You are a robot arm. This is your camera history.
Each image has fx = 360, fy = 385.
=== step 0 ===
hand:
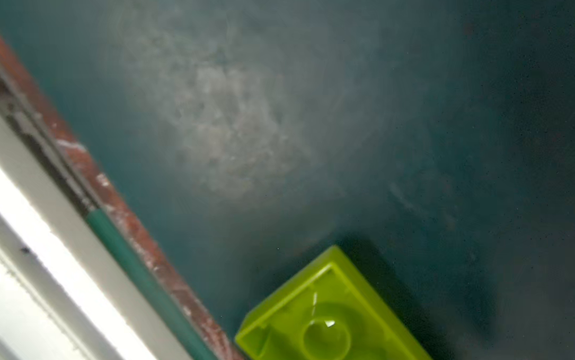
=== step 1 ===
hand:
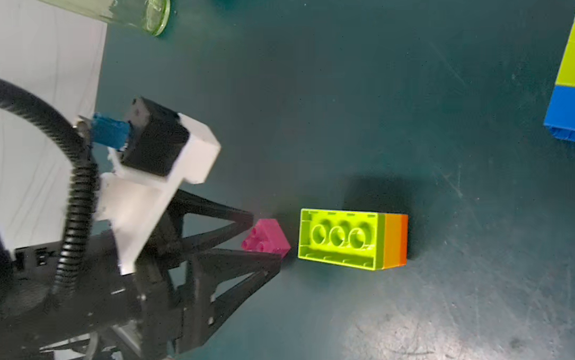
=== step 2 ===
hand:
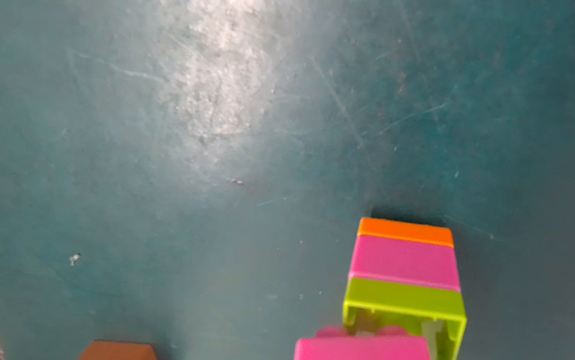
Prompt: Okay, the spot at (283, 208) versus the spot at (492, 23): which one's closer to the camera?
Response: spot at (492, 23)

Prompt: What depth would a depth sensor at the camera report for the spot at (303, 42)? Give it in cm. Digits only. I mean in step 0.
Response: 8.7

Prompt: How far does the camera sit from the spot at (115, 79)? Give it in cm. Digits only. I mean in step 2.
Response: 13.8

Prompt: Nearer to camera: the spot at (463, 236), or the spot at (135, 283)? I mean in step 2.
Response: spot at (463, 236)

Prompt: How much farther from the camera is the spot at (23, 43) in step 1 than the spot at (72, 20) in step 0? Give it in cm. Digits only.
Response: 55.0

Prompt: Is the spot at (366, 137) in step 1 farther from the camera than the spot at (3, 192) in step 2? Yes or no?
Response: Yes

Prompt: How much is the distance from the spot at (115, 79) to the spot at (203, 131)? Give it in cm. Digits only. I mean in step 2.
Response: 3.3

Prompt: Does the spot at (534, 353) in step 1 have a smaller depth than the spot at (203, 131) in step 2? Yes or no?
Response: No

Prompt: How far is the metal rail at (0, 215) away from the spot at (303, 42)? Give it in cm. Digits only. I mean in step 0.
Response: 9.4

